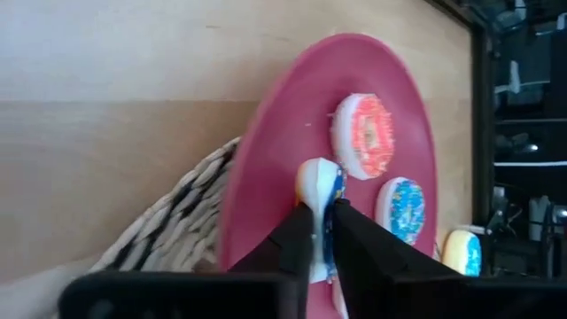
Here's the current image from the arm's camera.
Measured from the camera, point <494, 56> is 45.7 centimeters away.
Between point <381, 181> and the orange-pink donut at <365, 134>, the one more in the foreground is the orange-pink donut at <365, 134>.
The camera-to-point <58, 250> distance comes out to 8.1 centimeters.
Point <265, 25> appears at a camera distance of 13.3 centimeters.
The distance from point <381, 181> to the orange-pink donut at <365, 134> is 5.1 centimeters.
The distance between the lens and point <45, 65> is 7.7 centimeters.
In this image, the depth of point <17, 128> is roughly 7.3 centimeters.
